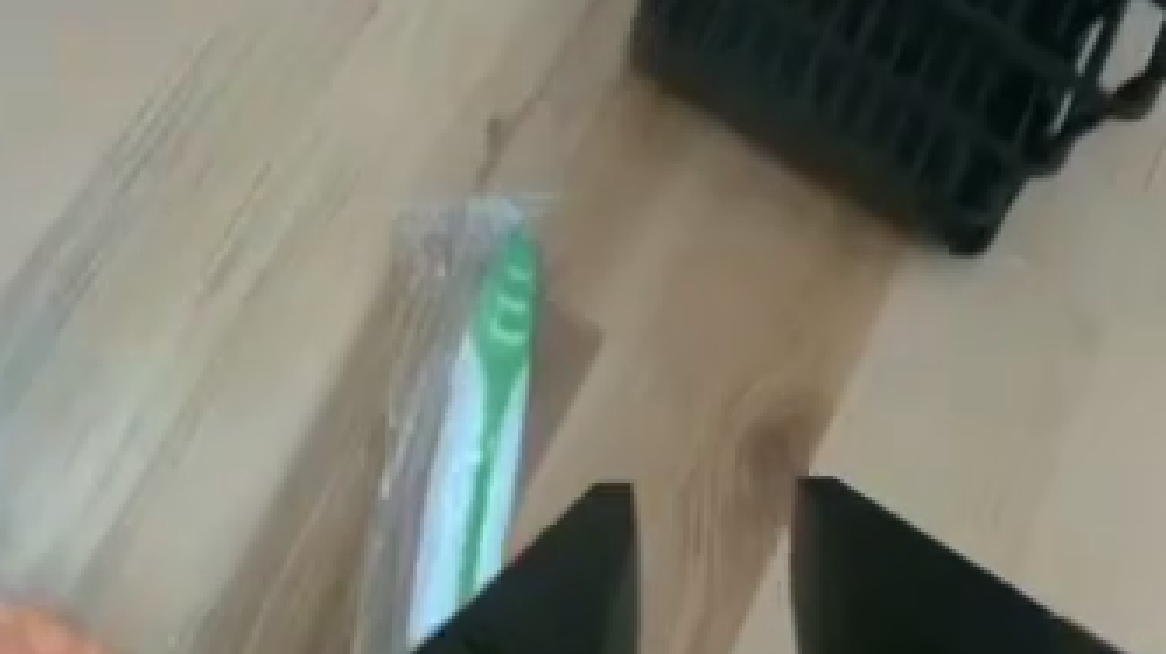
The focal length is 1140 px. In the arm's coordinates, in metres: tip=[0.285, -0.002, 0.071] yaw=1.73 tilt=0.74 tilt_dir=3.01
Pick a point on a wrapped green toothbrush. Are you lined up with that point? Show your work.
Wrapped green toothbrush: pixel (474, 400)
Where the gripper would land if lowered vertically: (560, 611)
Gap right in the picture ≈ -0.016 m
Gap up in the picture ≈ 0.032 m
Picture right, in the arm's axes = (cos(yaw), sin(yaw)) = (cos(1.73), sin(1.73)) = (-0.159, 0.987)
Picture up, in the arm's axes = (-sin(yaw), cos(yaw)) = (-0.987, -0.159)
Move = gap right · picture right + gap up · picture up = -0.016 · (-0.159, 0.987) + 0.032 · (-0.987, -0.159) = (-0.029, -0.021) m
Target = tip + move = (0.285, -0.002) + (-0.029, -0.021) = (0.256, -0.023) m
Distance to move = √((-0.029)² + (-0.021)²) = 0.036 m
Lined up (within 0.02 m)? 0.036 ≥ 0.02, so no
